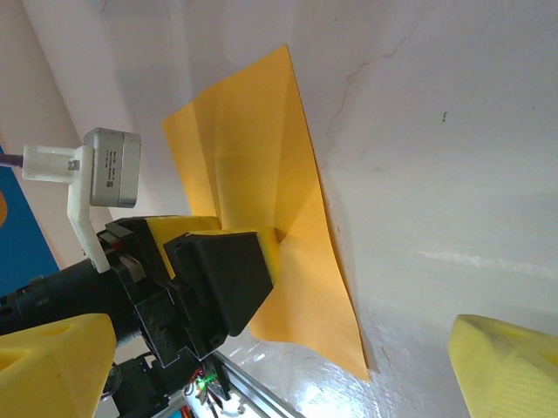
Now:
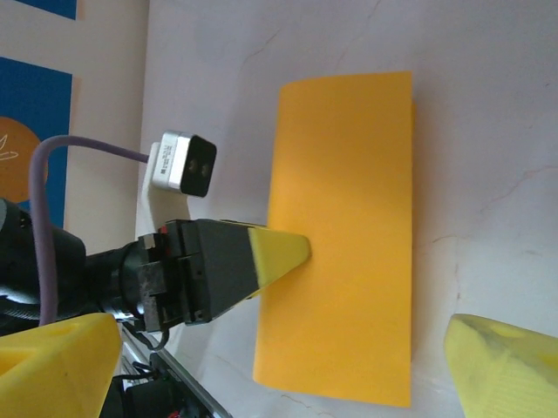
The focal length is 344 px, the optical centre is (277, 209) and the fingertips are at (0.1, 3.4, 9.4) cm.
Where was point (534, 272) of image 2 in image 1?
[387, 190]
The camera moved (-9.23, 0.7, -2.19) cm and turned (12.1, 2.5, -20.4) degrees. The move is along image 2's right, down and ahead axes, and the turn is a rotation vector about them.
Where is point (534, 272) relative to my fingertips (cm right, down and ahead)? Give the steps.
Match in image 1: (387, 190)
Lens distortion: small
Corrected for the turn = (387, 190) rotated by (-12.1, -2.5, 20.4) degrees = (360, 299)
Shift in x = 360 - 534 = -174 px
Pixels from centre = 360 - 277 = 83 px
Depth = (focal length * move right - pixels from centre * move ahead) / shift = (344 * (-9.23) - 83 * (-2.19)) / (-174) = (-3175.12 - (-181.77)) / (-174) = -2993.35 / (-174) = 17.2 cm
Right of the camera ~ 13.1 cm
Down from the camera ~ 3.2 cm
Offset = (right, down, depth) - fingertips = (13.1, 3.2, 17.2) - (0.1, 3.4, 9.4) = (13.0, -0.2, 7.8) cm
Between the fingers? no
